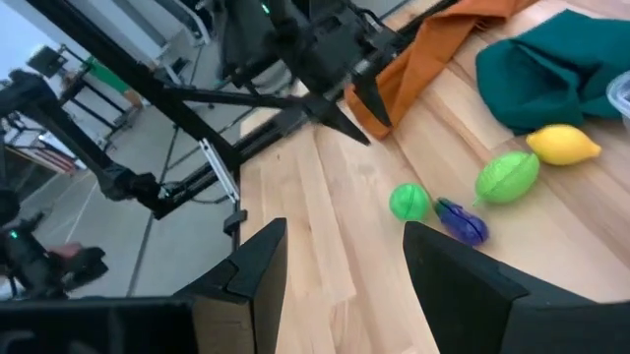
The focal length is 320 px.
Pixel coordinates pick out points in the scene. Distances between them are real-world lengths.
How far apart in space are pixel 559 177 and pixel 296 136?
47.5 centimetres

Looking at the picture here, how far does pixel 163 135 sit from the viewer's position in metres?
3.952

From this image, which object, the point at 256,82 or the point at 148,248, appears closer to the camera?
the point at 256,82

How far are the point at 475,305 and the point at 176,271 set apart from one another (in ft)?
7.767

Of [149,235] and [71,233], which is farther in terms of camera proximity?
[71,233]

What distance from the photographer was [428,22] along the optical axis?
534mm

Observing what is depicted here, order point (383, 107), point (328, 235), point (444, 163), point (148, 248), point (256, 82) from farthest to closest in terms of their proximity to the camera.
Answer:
point (148, 248) > point (256, 82) > point (328, 235) > point (444, 163) > point (383, 107)

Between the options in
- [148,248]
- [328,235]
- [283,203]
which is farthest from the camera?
[148,248]

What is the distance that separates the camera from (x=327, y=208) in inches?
20.57

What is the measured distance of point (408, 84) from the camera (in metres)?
0.526

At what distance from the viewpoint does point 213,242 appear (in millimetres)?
2110

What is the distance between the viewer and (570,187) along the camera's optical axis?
340mm

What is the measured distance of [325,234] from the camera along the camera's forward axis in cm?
49.2

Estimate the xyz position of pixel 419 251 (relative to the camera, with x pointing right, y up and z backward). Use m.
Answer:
(0.032, -0.021, -0.095)

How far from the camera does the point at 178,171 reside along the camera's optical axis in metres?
3.077

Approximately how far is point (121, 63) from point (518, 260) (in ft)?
2.196

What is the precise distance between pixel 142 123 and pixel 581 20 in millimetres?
5407

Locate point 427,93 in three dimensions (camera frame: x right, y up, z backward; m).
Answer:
(0.198, 0.147, -0.542)

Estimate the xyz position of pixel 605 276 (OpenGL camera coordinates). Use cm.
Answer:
(26.6, -8.8, -28.6)

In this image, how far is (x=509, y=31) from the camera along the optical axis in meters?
0.513

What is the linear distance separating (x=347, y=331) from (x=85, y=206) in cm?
482.1

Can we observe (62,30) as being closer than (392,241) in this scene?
No

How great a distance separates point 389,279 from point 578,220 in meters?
0.207
